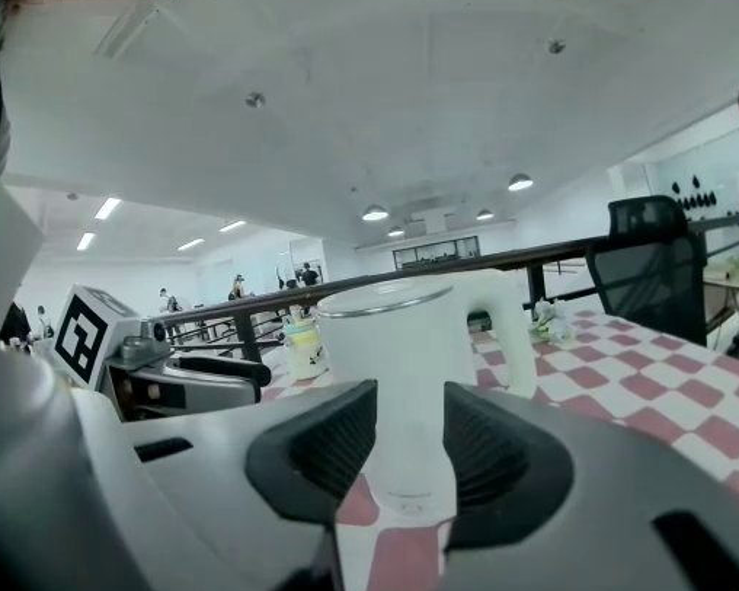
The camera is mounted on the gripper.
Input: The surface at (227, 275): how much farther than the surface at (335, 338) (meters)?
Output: About 6.219 m
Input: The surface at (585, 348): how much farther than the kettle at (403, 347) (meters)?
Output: About 0.223 m
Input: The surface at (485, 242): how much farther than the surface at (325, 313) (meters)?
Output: About 6.828 m
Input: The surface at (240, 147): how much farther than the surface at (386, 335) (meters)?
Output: About 2.770 m
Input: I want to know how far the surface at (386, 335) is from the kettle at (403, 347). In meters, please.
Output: About 0.015 m
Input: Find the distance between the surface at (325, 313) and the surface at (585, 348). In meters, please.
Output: About 0.603 m
